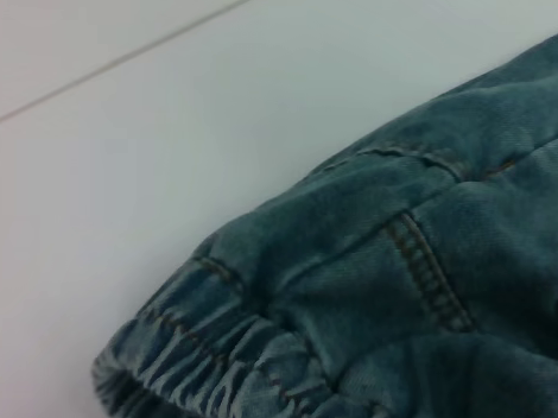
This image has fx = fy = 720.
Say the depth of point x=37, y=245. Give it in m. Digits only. 0.290
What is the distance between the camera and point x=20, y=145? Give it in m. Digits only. 0.323
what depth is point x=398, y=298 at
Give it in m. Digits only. 0.236
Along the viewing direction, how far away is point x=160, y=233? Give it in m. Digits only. 0.292
